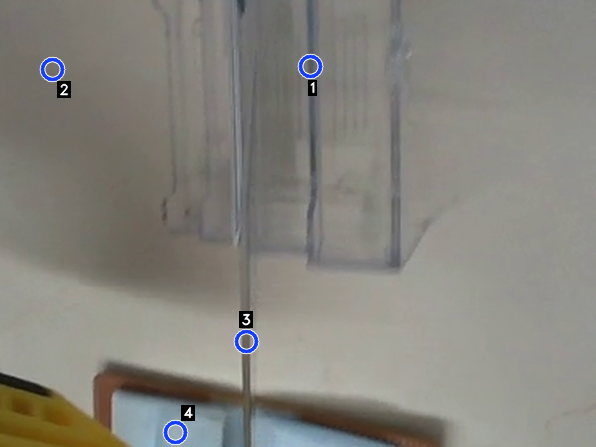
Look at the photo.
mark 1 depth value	0.25 metres.
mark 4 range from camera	0.28 metres.
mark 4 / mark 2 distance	0.17 metres.
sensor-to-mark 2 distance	0.28 metres.
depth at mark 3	0.27 metres.
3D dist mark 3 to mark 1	0.12 metres.
